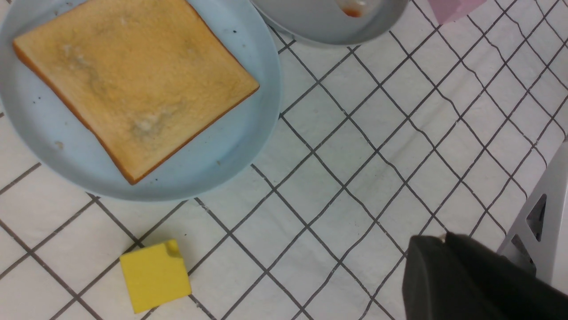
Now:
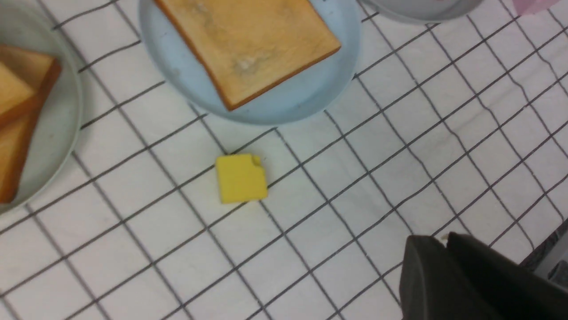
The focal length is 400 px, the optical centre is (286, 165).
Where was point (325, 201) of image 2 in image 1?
[263, 271]
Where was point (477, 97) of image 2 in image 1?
[409, 119]
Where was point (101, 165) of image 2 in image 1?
out of view
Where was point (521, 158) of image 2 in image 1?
[459, 177]
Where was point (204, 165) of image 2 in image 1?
[107, 260]
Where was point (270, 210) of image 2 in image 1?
[200, 296]
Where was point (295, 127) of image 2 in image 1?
[218, 190]
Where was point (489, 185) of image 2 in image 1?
[431, 213]
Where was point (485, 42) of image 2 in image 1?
[410, 57]
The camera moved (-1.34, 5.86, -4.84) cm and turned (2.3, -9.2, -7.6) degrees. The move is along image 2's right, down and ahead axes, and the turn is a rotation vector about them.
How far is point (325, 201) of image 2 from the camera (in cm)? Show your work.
Same point in image 1: (263, 271)
Lens distortion: small
Without the rotation = (263, 271) rotated by (-2.3, 9.2, 7.6) degrees = (312, 289)
Parallax in y = 289 − 201 = 88 px
Pixels from centre = 289 − 165 = 124 px
Depth = (focal length × move down − pixels from centre × move ahead) / parallax = (400 × 5.86 − 124 × (-4.84)) / 88 = (2344 − (-600.16)) / 88 = 2944.16 / 88 = 33.5 cm
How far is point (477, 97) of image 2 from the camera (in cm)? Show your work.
Same point in image 1: (409, 119)
Lens distortion: small
Without the rotation = (409, 119) rotated by (-2.3, 9.2, 7.6) degrees = (487, 155)
Parallax in y = 155 − 97 = 58 px
Pixels from centre = 155 − 165 = -10 px
Depth = (focal length × move down − pixels from centre × move ahead) / parallax = (400 × 5.86 − (-10) × (-4.84)) / 58 = (2344 − 48.4) / 58 = 2295.6 / 58 = 39.6 cm
